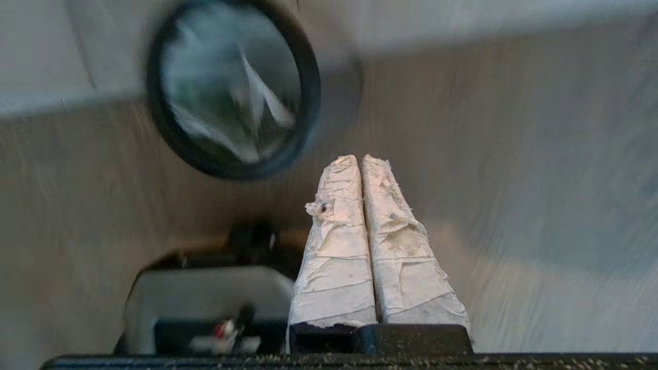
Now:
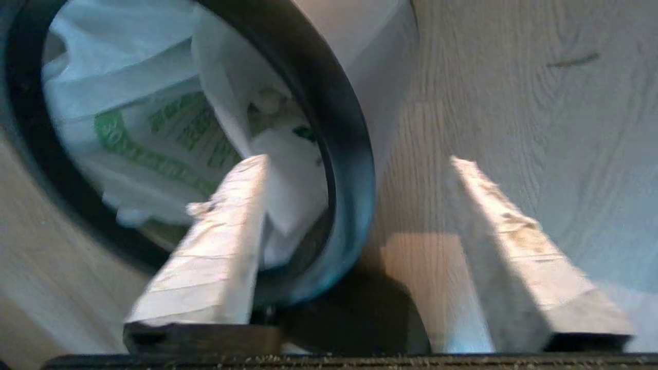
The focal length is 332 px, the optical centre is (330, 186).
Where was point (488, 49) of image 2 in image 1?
[407, 81]
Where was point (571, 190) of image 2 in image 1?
[477, 178]
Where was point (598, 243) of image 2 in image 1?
[504, 220]
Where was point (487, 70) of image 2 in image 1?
[408, 94]
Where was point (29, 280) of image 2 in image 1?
[16, 311]
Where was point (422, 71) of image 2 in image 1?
[368, 96]
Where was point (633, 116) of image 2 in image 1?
[502, 122]
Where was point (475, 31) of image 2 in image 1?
[398, 70]
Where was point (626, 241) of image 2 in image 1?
[523, 216]
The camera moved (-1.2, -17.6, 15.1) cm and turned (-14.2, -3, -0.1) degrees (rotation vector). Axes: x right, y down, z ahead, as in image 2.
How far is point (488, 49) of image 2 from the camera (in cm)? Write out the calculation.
In image 1: (407, 81)
Lens distortion: small
Without the rotation = (407, 81) rotated by (14.2, 3, 0.1) degrees = (437, -22)
Parallax in y = -22 − 49 = -71 px
Pixels from centre = -22 − 186 = -208 px
Depth = (focal length × move down − pixels from centre × move ahead) ÷ parallax = (332 × (-17.6) − (-208) × 15.1) ÷ (-71) = (-5843.2 − (-3140.8)) ÷ (-71) = -2702.4 ÷ (-71) = 38.1 cm
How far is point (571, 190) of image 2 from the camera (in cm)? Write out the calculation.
In image 1: (477, 178)
Lens distortion: small
Without the rotation = (477, 178) rotated by (14.2, 3, 0.1) degrees = (505, 92)
Parallax in y = 92 − 190 = -98 px
Pixels from centre = 92 − 186 = -94 px
Depth = (focal length × move down − pixels from centre × move ahead) ÷ parallax = (332 × (-17.6) − (-94) × 15.1) ÷ (-98) = (-5843.2 − (-1419.4)) ÷ (-98) = -4423.8 ÷ (-98) = 45.1 cm
